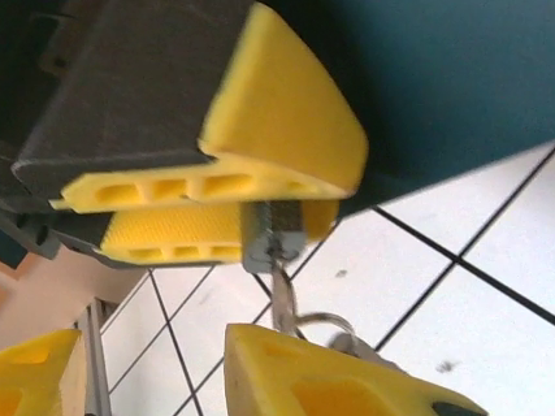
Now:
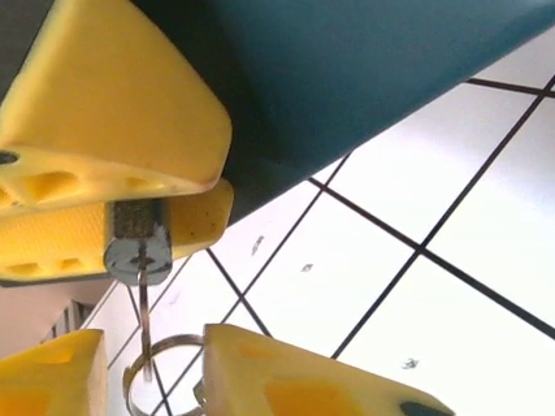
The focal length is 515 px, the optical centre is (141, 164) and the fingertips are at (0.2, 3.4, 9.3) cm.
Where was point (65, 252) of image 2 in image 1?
[188, 241]
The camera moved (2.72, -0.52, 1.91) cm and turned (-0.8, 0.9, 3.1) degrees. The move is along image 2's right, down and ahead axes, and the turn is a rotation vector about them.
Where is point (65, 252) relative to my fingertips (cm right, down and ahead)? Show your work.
Same point in image 1: (188, 241)
Lens distortion: small
Without the rotation = (188, 241) rotated by (0.8, -0.9, -3.1) degrees = (184, 231)
Disparity in x = 184 − 65 = 119 px
Pixels from centre = 184 − 141 = 43 px
Depth = (focal length × move right − pixels from centre × move ahead) ÷ disparity = (515 × 2.72 − 43 × 1.91) ÷ 119 = (1400.8 − 82.13) ÷ 119 = 1318.67 ÷ 119 = 11.1 cm
Right of the camera = (x − centre x) × depth ÷ focal length = (65 − 141) × 11.1 ÷ 515 = -1.6 cm
Down from the camera = (y − centre y) × depth ÷ focal length = (252 − 164) × 11.1 ÷ 515 = 1.9 cm
Offset = (right, down, depth) − fingertips = (-1.6, 1.9, 11.1) − (0.2, 3.4, 9.3) = (-1.8, -1.5, 1.8) cm
Is that point where the fingertips would close? no
